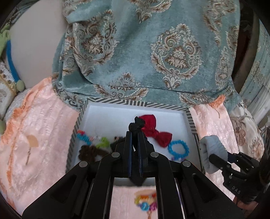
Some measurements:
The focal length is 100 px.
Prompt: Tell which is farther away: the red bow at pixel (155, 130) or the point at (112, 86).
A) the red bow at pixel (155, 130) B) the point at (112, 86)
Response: B) the point at (112, 86)

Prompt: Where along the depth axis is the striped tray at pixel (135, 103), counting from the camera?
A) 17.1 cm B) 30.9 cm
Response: B) 30.9 cm

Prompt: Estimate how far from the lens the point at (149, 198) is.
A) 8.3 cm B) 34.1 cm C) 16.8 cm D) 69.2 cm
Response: C) 16.8 cm

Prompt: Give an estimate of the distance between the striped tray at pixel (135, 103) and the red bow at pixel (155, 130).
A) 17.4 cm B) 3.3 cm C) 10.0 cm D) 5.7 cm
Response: C) 10.0 cm

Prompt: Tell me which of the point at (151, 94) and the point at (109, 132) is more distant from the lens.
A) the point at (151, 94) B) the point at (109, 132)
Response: A) the point at (151, 94)

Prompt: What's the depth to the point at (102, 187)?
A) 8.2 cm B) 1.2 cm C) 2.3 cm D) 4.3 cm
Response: D) 4.3 cm

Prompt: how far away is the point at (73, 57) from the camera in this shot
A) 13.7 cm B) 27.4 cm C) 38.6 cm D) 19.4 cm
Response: B) 27.4 cm

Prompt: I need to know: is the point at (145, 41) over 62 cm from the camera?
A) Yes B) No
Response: B) No

